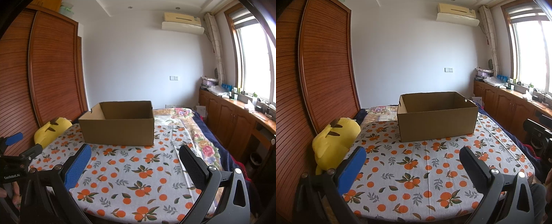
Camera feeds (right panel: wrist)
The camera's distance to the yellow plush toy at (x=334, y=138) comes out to 51.7 cm.
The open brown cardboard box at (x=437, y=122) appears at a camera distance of 38.2 cm.
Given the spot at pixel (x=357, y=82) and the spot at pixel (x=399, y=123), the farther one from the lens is the spot at pixel (x=357, y=82).
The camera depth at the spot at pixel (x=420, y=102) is 59.1 cm.
